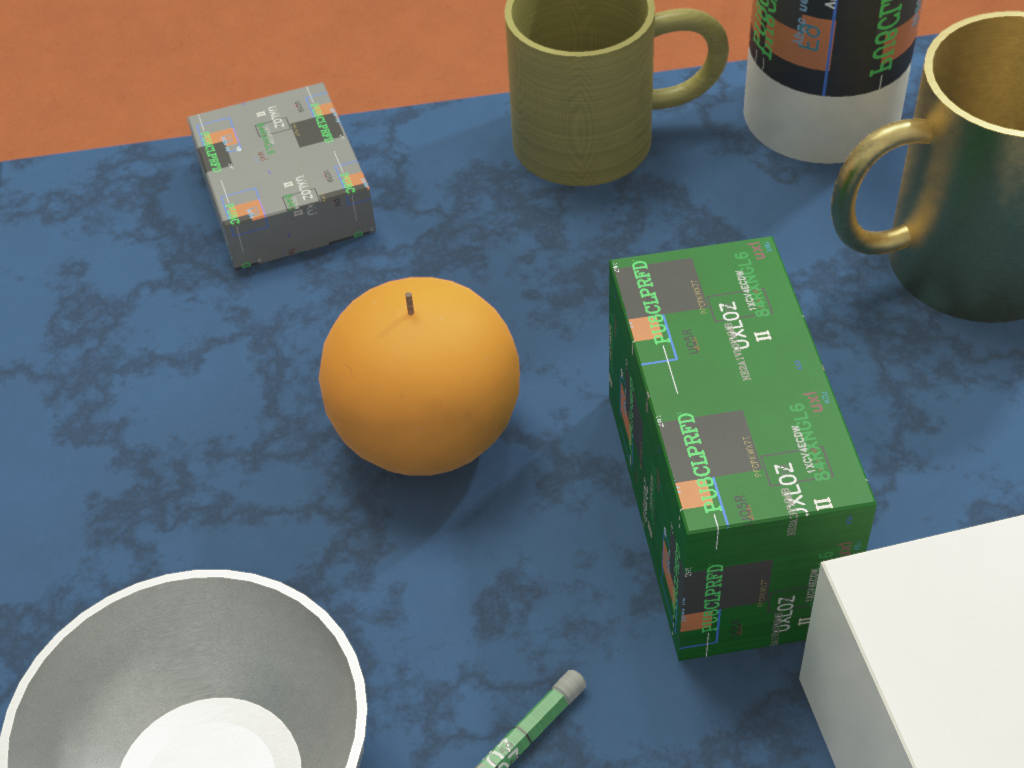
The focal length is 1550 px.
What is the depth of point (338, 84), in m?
1.891
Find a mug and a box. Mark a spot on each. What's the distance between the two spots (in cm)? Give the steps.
Mug: pixel (597, 91), depth ≈ 68.9 cm
Box: pixel (281, 175), depth ≈ 70.4 cm
Gap in the image plane ≈ 14.7 cm
Depth gap = 70.4 - 68.9 = 1.5 cm
Total distance = √(gap in the image plane² + depth gap²) = √(14.7² + 1.5²) = 14.8 cm
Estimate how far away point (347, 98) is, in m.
1.873
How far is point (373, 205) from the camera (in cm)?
72.9
